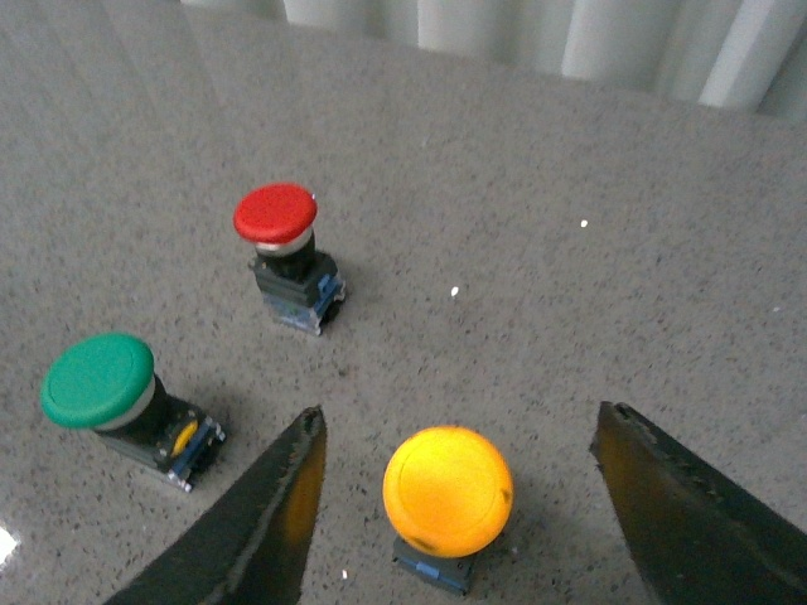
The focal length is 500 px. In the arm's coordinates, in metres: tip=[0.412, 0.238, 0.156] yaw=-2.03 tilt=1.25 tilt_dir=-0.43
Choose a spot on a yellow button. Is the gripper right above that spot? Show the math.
Yellow button: at (448, 492)
Where the gripper would land: (445, 517)
Offset right in the picture ≈ 0.002 m
Offset up in the picture ≈ 0.008 m
Picture right, in the arm's axes = (cos(yaw), sin(yaw)) = (cos(-2.03), sin(-2.03)) = (-0.443, -0.896)
Picture up, in the arm's axes = (-sin(yaw), cos(yaw)) = (0.896, -0.443)
Move = offset right × picture right + offset up × picture up = 0.002 × (-0.443, -0.896) + 0.008 × (0.896, -0.443) = (0.006, -0.005) m
New position = tip + move = (0.412, 0.238) + (0.006, -0.005) = (0.418, 0.233) m
Length of the move = √(0.006² + (-0.005)²) = 0.008 m
Lined up (within 0.02 m)? 0.008 < 0.02, so yes
